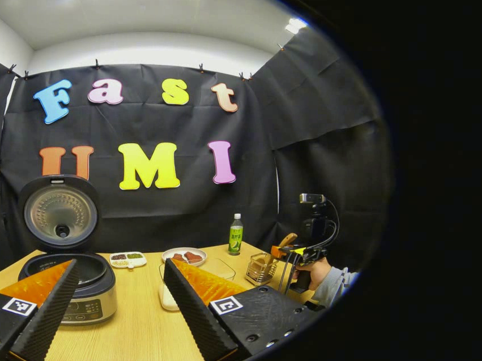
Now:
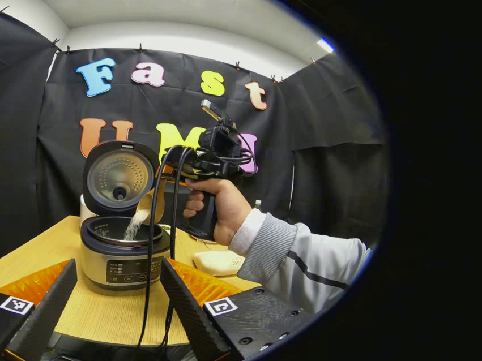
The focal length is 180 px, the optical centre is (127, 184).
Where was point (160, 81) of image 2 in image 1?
[118, 98]
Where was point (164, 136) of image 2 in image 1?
[127, 157]
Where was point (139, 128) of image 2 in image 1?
[100, 152]
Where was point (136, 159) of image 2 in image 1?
[71, 194]
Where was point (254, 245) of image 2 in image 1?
moved
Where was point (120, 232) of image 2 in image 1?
hidden
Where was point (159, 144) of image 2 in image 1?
[123, 166]
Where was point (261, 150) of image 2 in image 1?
[236, 156]
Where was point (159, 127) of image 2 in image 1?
[121, 148]
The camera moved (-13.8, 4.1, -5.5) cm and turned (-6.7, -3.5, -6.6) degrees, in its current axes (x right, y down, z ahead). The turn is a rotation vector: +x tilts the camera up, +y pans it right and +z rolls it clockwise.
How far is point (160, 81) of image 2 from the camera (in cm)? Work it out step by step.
Same point in image 1: (118, 98)
Lens distortion: too large to triangulate
Depth by eye ≈ 98.7 cm
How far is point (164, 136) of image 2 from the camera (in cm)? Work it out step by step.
Same point in image 1: (127, 157)
Lens distortion: too large to triangulate
Depth by eye ≈ 103.9 cm
